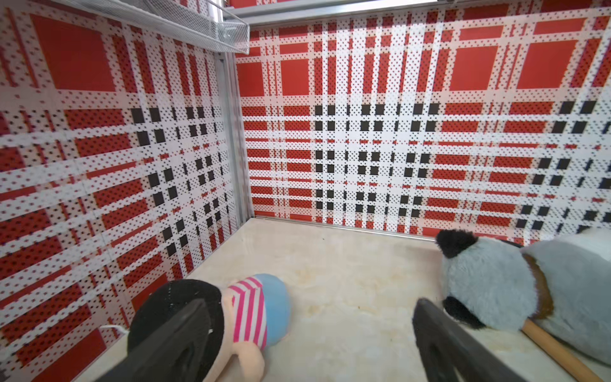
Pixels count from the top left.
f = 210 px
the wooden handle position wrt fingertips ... Right: 30 centimeters, down: 20 centimeters and forward: 10 centimeters.
